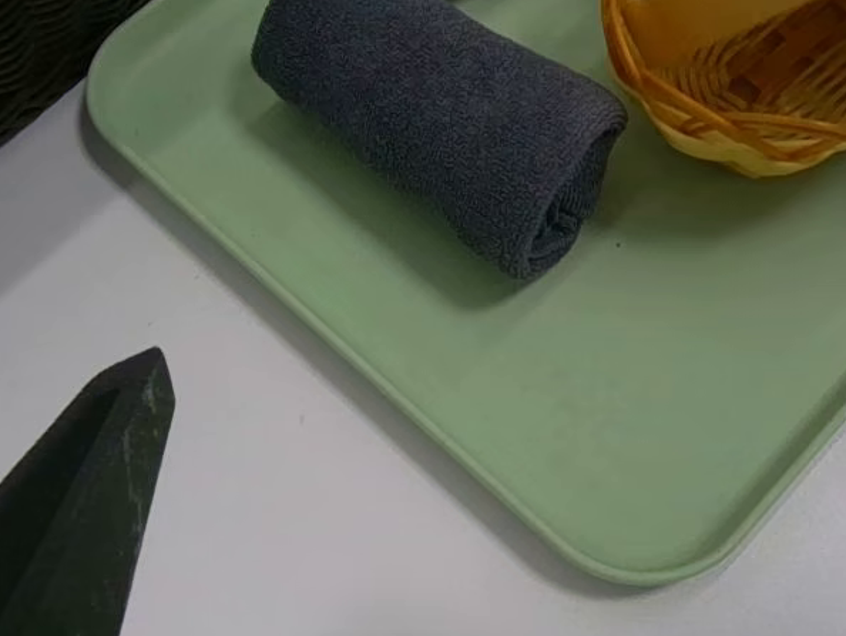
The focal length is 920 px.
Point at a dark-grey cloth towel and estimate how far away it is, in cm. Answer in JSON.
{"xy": [473, 119], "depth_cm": 25.5}
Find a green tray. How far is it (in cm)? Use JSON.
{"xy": [631, 385], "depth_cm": 27.5}
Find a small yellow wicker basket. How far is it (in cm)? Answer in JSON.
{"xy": [821, 83], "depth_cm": 29.3}
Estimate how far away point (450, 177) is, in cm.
25.9
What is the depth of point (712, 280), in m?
0.29
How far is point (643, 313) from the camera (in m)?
0.28
